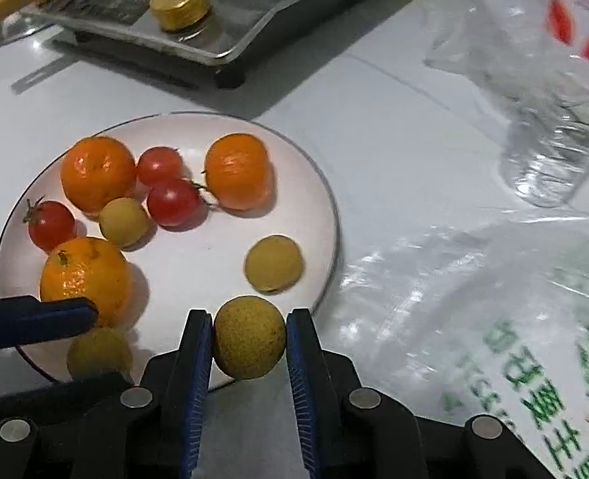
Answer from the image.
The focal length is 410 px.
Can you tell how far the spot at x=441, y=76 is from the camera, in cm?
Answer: approximately 34.0 cm
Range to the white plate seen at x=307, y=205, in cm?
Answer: approximately 20.9 cm
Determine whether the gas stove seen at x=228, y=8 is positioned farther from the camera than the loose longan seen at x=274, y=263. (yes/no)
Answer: yes
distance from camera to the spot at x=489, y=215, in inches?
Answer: approximately 9.5 in
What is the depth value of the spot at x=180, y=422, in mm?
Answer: approximately 76 mm
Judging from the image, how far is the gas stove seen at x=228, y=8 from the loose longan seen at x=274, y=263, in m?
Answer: approximately 0.189 m
